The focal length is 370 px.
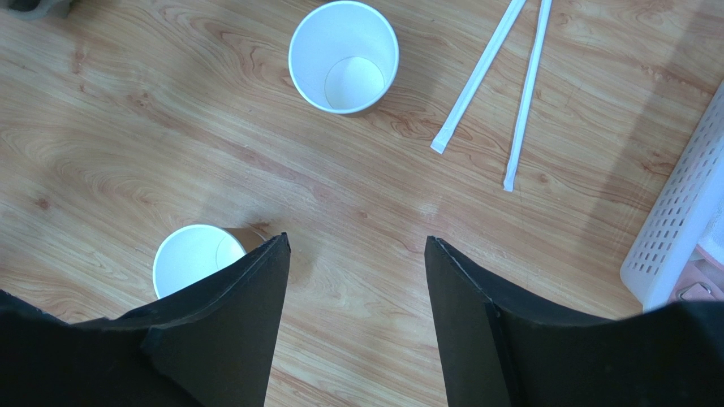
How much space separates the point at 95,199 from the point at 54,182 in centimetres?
5.6

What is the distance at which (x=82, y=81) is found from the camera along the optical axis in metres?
0.411

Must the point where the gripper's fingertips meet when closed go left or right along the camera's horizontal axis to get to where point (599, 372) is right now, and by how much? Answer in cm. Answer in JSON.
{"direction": "right", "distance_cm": 3.2}

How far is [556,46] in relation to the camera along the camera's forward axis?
35.6cm

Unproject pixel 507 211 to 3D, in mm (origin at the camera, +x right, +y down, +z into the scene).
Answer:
(150, 10, 365)

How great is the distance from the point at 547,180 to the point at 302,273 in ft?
0.877

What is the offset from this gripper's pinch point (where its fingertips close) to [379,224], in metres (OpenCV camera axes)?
(0.023, 0.006, 0.230)

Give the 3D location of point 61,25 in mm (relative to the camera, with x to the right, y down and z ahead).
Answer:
(-337, -202, 412)

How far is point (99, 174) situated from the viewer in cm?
41.2

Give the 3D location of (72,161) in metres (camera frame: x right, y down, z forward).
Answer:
(-0.328, -0.046, 0.415)

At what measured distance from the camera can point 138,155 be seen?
15.99 inches

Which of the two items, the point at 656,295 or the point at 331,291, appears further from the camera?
the point at 331,291

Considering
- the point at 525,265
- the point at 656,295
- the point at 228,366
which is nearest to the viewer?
the point at 228,366

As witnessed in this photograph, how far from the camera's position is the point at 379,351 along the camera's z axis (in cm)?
38.3

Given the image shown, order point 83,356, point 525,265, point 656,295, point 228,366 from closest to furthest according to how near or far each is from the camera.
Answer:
point 83,356, point 228,366, point 656,295, point 525,265

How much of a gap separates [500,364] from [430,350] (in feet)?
1.096

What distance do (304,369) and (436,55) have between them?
35.7 centimetres

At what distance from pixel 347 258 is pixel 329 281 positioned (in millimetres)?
32

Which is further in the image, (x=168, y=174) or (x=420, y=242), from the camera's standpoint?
(x=168, y=174)

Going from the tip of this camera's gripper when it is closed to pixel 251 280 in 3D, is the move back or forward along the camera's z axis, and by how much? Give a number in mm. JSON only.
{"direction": "back", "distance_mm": 51}

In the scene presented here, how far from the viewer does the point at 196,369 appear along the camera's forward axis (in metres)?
0.067

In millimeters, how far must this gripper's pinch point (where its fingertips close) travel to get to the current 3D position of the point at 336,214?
235

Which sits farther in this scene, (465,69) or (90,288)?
(90,288)

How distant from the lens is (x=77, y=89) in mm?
412

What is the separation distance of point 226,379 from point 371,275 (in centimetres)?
30.5

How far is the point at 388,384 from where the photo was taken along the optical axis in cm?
38.3

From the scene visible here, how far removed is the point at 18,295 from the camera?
1.400 ft
